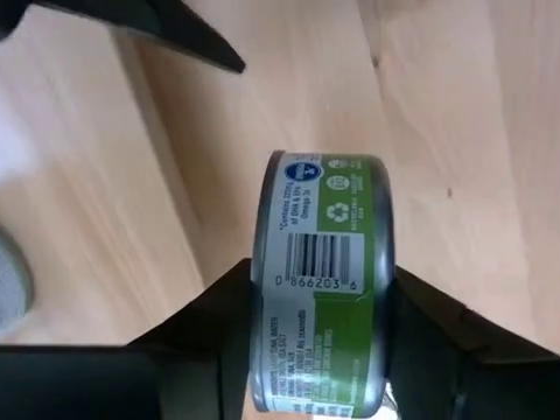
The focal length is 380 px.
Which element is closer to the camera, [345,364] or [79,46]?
[345,364]

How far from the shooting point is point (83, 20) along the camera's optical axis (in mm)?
147

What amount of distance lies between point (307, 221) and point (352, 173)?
19 millimetres

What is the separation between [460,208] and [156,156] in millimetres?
136

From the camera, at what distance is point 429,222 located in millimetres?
176

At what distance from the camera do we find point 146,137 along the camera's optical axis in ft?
0.53

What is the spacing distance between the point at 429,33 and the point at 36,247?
0.22 metres

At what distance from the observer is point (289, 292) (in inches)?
3.33

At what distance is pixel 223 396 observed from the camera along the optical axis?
6.1cm

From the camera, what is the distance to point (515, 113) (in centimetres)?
14.8

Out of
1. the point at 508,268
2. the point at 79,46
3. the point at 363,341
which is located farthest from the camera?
the point at 508,268

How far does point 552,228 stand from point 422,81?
85 mm

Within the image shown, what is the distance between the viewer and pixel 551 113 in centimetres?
14.5

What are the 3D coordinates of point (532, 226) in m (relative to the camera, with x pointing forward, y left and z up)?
(0.163, -0.110, -0.007)

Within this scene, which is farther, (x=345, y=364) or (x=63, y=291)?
(x=63, y=291)

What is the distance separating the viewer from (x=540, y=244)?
0.17 m

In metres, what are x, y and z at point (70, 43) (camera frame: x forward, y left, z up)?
(0.153, 0.085, 0.067)

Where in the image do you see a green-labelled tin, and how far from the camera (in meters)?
[326, 280], 0.085 meters
